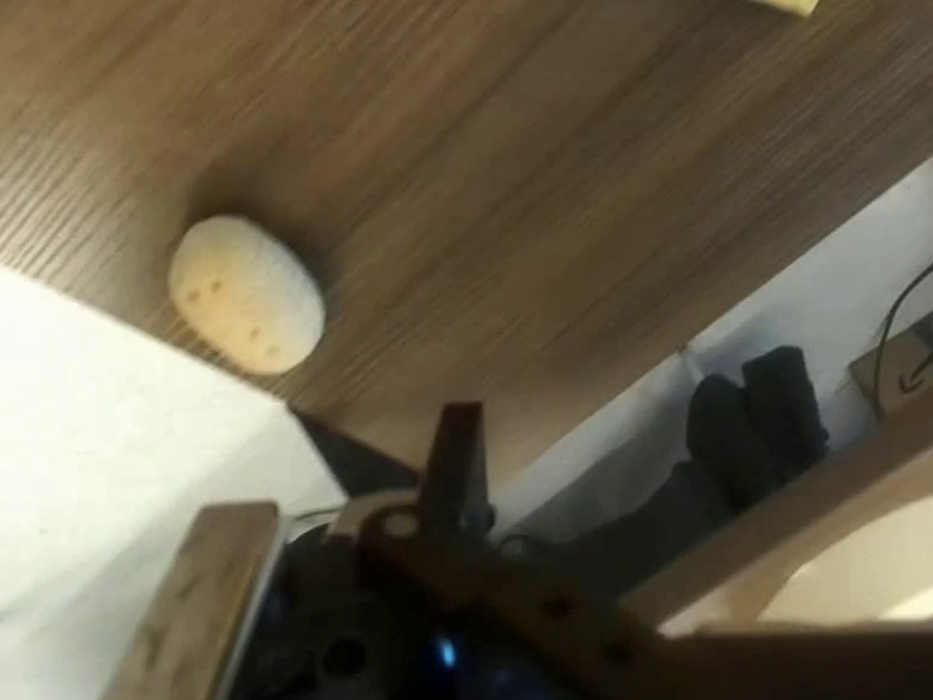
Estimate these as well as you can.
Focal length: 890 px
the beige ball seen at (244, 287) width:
0.050 meters
